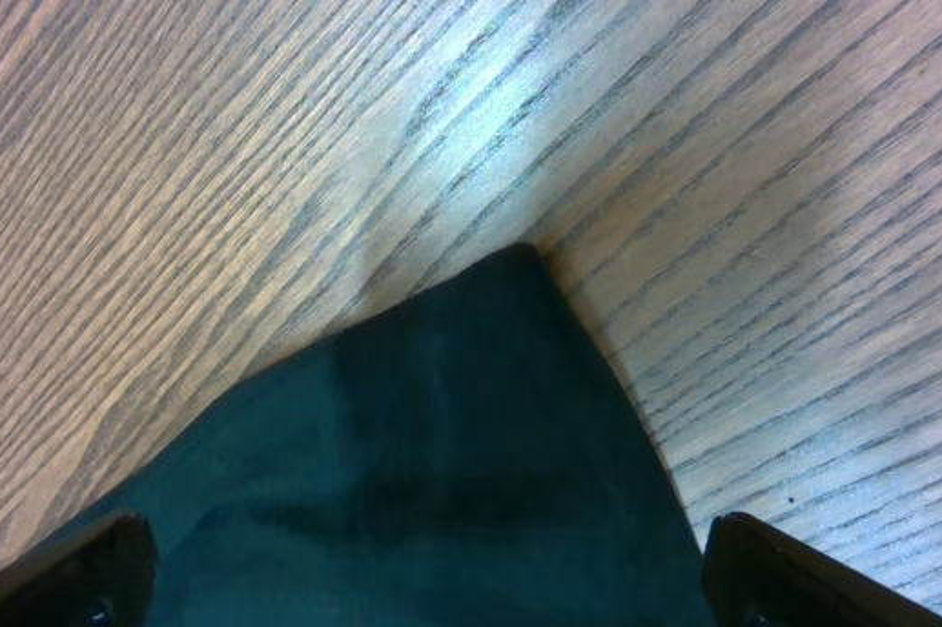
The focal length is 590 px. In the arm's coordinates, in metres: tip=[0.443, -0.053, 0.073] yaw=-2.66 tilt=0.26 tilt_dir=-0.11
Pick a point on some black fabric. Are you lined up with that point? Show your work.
Black fabric: at (407, 502)
Where the gripper would land: (486, 377)
Error right in the picture ≈ -0.024 m
Error up in the picture ≈ -0.043 m
Picture right, in the arm's axes = (cos(yaw), sin(yaw)) = (cos(-2.66), sin(-2.66)) = (-0.886, -0.463)
Picture up, in the arm's axes = (-sin(yaw), cos(yaw)) = (0.463, -0.886)
Move = error right · picture right + error up · picture up = -0.024 · (-0.886, -0.463) + (-0.043) · (0.463, -0.886) = (0.001, 0.049) m
Target = tip + move = (0.443, -0.053) + (0.001, 0.049) = (0.444, -0.004) m
Distance to move = √(0.001² + 0.049²) = 0.049 m
Lined up (within 0.02 m)? 0.049 ≥ 0.02, so no
